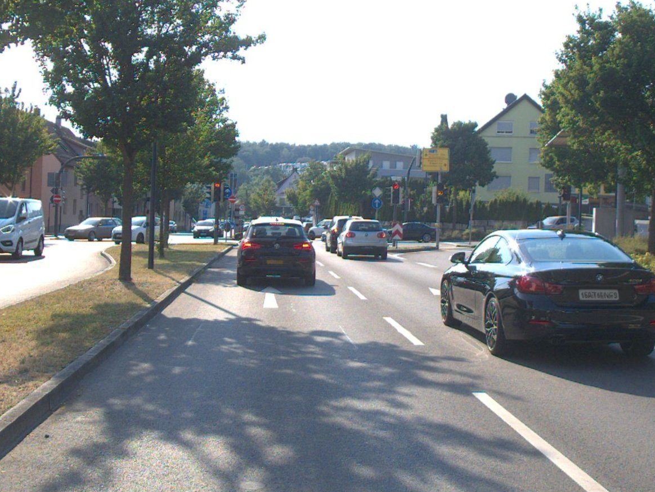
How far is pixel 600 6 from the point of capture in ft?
88.2

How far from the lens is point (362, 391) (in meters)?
8.15

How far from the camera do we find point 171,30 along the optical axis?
688 inches

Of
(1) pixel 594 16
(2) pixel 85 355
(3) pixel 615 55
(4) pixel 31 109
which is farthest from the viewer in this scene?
(4) pixel 31 109

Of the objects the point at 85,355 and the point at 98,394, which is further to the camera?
the point at 85,355

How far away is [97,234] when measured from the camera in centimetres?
5694

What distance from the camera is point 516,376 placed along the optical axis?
897cm

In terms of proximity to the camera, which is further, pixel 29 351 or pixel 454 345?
pixel 454 345

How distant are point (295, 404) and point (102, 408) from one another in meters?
1.56

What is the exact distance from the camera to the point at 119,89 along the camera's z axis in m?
16.4

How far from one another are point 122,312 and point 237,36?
25.6 ft

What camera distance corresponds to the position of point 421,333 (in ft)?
40.1

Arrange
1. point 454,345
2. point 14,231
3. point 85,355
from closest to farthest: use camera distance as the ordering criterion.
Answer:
1. point 85,355
2. point 454,345
3. point 14,231

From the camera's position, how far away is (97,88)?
16.6 m

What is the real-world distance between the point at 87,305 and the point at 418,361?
6.03 metres

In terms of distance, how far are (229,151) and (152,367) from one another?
3032cm

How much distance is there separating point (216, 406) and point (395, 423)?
150 cm

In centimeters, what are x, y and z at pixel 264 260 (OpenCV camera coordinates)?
(-136, 30, 1942)

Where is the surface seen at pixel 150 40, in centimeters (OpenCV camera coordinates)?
(-320, -354, 1622)

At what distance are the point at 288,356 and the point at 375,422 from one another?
3292 mm

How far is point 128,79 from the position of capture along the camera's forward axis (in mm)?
16728

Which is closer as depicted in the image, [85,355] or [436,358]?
[85,355]

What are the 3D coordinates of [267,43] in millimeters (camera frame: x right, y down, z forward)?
(-1238, -3935, 18396)
